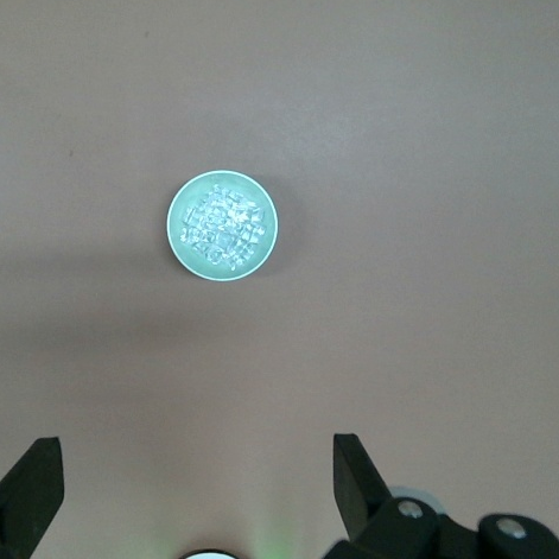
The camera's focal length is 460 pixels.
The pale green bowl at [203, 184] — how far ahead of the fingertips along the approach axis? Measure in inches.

16.7

